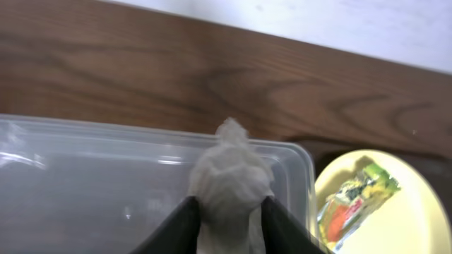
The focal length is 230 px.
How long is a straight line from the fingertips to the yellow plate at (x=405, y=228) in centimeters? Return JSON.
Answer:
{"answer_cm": 30.7}
